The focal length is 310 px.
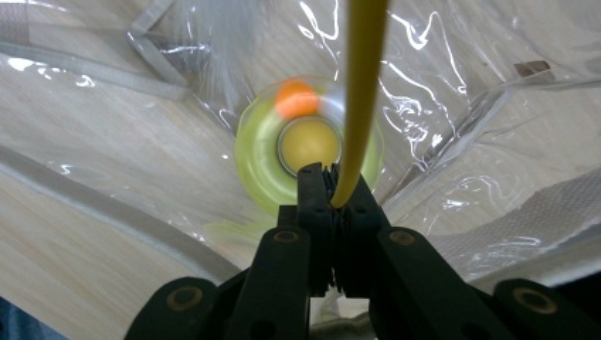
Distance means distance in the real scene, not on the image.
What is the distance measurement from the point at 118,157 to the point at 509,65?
0.330m

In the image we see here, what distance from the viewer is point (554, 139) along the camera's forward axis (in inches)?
10.81

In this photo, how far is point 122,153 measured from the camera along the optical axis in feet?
0.795

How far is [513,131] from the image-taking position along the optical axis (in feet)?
0.881

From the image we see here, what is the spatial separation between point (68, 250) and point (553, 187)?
43.1cm

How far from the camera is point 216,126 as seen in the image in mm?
244

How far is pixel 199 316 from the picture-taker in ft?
0.175

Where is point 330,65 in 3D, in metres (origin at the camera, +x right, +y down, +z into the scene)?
(0.025, -0.084, 0.245)

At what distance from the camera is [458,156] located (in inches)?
10.52

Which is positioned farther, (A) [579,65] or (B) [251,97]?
(A) [579,65]

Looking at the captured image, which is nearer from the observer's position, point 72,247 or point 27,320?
point 72,247

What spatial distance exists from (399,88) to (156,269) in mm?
256

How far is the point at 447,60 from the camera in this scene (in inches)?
9.90

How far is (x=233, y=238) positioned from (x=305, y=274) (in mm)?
214

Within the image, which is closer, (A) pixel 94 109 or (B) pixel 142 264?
(A) pixel 94 109

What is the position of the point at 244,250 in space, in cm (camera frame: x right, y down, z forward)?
(-4.8, 6.9, 26.8)

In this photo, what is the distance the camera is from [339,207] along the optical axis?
91mm

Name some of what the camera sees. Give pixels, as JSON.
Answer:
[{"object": "yellow strap", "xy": [362, 91]}, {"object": "yellow toy", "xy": [309, 145]}]
